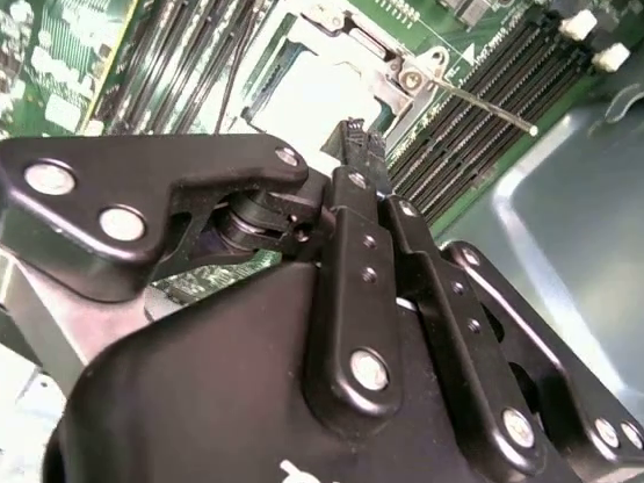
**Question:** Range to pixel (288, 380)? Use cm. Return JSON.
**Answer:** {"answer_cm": 6.9}

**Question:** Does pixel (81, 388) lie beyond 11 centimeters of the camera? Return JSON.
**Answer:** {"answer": false}

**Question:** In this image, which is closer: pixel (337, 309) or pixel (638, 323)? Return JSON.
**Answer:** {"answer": "pixel (337, 309)"}

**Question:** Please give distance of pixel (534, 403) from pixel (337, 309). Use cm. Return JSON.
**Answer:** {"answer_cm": 5.9}

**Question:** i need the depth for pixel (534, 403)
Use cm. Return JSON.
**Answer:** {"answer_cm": 10.4}

